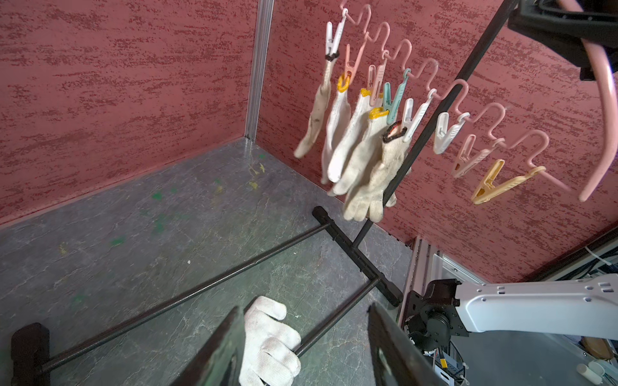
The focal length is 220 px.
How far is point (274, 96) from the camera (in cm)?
78.9
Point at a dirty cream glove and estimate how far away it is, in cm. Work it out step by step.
Position in the image: (363, 200)
Edges: (360, 220), (396, 122)
Size in the image = √((396 − 360)² + (220 − 122)²) = 104 px
Real size ≈ 17.7 cm
Distance from the camera = focal length × real size ÷ size in the image = 220 × 17.7 ÷ 104 = 37.4 cm
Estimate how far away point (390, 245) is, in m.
0.663
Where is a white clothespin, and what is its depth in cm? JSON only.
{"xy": [445, 135], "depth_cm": 31.1}
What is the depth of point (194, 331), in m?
0.373
